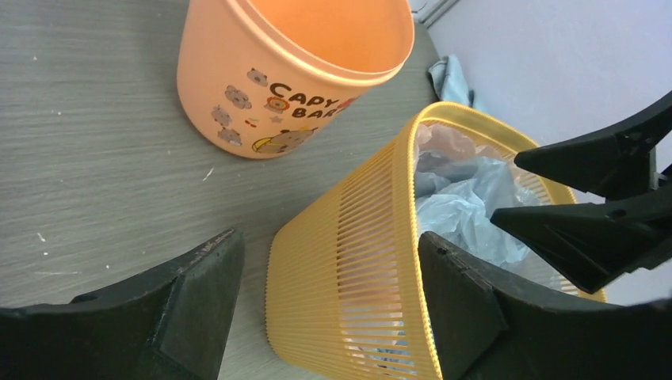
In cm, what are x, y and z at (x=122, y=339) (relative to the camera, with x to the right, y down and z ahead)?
(-4.0, 2.8, 6.4)

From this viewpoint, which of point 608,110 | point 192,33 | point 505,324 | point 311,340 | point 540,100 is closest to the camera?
point 505,324

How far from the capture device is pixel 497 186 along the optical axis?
0.33m

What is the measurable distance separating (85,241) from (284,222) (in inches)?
9.39

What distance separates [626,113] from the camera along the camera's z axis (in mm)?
656

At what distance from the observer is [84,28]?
1.429 feet

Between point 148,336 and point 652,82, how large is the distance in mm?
859

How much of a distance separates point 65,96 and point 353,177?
1.178ft

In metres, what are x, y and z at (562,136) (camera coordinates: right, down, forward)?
(0.498, -0.123, 0.746)

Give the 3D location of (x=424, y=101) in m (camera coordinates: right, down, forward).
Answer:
(0.206, -0.211, 0.794)

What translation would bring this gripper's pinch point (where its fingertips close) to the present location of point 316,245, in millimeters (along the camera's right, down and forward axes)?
(-16, 34, 189)

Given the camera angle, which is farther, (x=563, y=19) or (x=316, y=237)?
(x=563, y=19)

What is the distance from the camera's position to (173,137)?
453 mm

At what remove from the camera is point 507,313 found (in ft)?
0.24

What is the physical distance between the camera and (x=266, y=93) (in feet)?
1.12

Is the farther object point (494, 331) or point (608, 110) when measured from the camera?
point (608, 110)

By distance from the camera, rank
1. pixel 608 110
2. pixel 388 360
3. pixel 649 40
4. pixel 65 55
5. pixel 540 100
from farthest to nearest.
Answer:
pixel 540 100, pixel 608 110, pixel 649 40, pixel 65 55, pixel 388 360

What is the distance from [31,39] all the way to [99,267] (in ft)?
0.93

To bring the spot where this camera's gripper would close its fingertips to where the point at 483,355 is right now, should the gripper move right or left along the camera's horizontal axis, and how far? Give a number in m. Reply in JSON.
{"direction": "right", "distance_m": 0.039}

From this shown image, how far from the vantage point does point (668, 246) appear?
0.629ft

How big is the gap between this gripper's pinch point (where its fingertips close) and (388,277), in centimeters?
9.8

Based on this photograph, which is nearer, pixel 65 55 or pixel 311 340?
pixel 311 340

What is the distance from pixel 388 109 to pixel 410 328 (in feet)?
1.88

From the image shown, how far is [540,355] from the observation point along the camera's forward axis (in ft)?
0.20

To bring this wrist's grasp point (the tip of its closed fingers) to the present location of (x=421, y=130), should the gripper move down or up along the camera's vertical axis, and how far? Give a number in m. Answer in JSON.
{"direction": "up", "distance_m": 0.069}

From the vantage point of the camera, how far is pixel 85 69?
0.42 meters

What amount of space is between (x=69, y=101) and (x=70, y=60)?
58mm
